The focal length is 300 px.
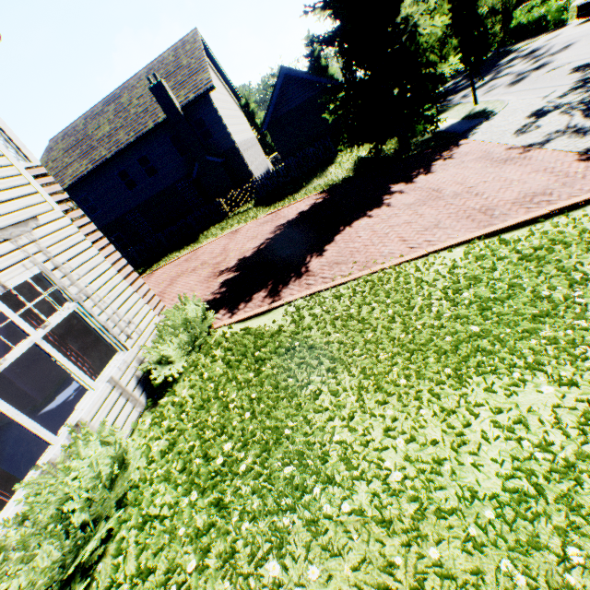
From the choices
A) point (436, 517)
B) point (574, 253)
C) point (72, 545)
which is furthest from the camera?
point (574, 253)

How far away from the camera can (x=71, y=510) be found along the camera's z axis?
3.12m

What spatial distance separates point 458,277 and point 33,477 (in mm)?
6731

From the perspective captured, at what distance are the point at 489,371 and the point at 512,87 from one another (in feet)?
68.6

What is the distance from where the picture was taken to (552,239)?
5465mm

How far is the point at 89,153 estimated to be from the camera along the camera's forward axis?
2228cm

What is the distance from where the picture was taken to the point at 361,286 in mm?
6395

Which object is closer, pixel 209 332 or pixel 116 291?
pixel 116 291

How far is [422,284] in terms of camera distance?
18.6ft

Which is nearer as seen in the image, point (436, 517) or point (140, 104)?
point (436, 517)

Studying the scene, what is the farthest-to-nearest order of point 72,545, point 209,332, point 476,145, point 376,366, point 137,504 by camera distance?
point 476,145
point 209,332
point 376,366
point 137,504
point 72,545

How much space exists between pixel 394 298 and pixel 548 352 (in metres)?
2.41

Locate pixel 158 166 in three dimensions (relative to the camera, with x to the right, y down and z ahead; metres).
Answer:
(-10.02, -9.41, 21.59)

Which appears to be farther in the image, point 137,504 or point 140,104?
point 140,104

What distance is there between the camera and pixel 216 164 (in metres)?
20.9

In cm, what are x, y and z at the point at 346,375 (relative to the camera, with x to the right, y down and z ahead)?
(78, 123, 449)

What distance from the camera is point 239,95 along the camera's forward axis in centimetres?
2750

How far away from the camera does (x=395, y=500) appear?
286 centimetres

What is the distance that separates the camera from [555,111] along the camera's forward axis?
10.8 meters

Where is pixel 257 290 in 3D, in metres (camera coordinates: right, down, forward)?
(-1.06, -0.12, 8.41)

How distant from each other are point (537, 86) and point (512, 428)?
1900cm

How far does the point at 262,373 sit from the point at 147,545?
2385mm

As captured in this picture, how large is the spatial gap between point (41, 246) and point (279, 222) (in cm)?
987
